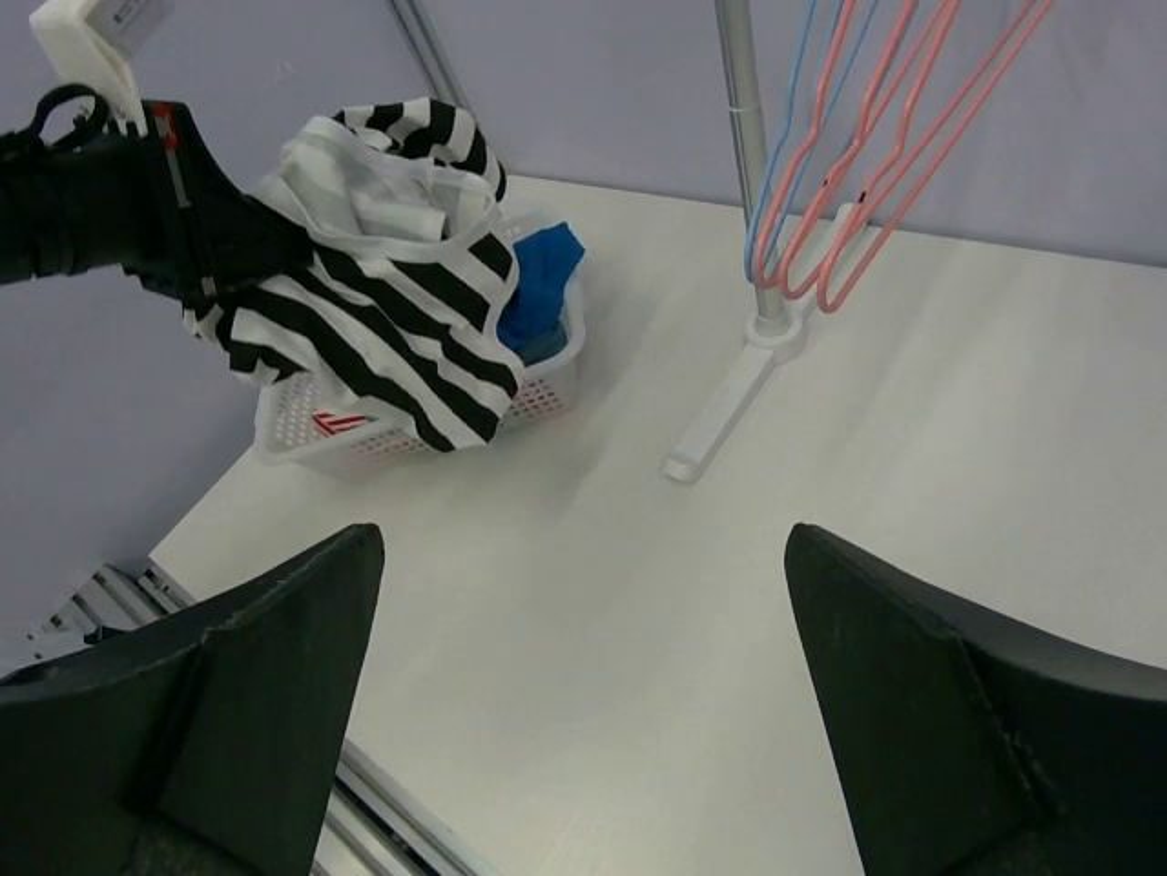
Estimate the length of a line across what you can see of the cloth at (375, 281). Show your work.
Actual size ≈ 21.5 cm
Edge pixels: (333, 402), (440, 103)
Apparent size = √((440 - 333)² + (402 - 103)²) = 318 px
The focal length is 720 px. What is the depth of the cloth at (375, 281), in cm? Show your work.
Distance = focal length × actual size / apparent size = 720 × 21.5 / 318 = 48.7 cm
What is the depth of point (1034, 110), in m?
0.584
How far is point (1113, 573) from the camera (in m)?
0.489
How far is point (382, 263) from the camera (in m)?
0.442
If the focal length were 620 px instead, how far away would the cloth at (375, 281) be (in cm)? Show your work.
Distance = focal length × actual size / apparent size = 620 × 21.5 / 318 = 41.9 cm
